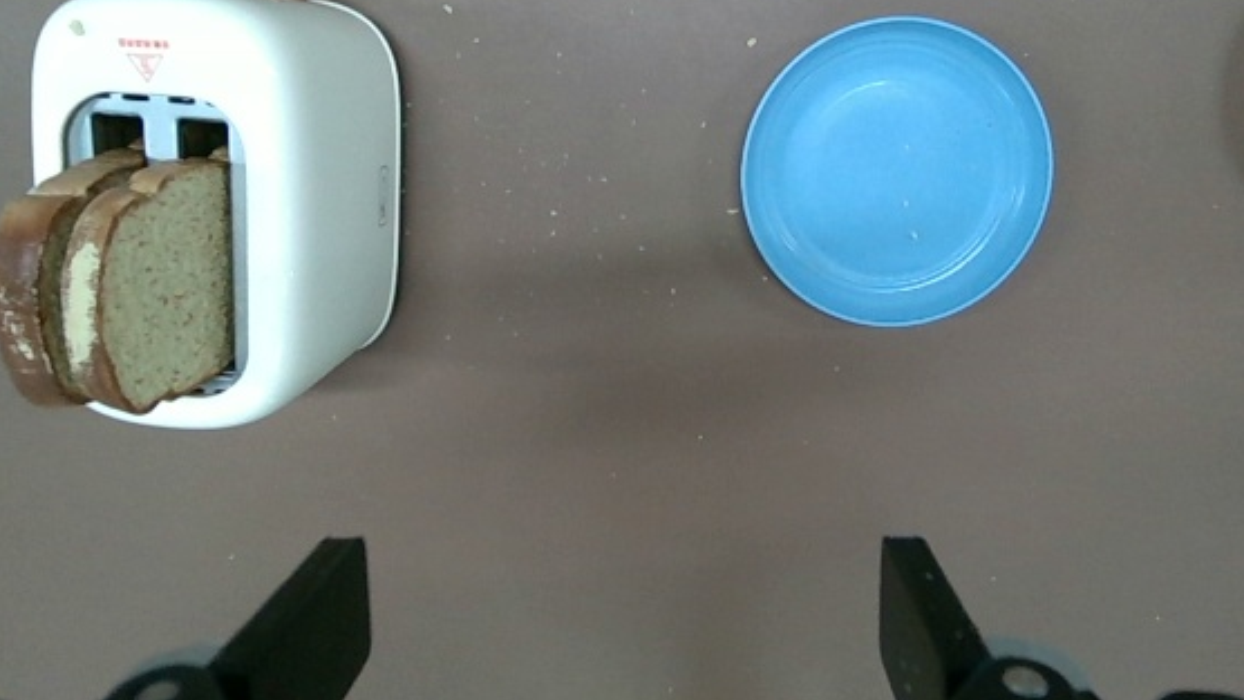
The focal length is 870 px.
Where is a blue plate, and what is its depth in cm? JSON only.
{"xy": [896, 171], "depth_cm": 56.7}
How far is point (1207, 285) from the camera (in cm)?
58.8
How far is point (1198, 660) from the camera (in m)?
0.637
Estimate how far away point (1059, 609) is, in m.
0.631
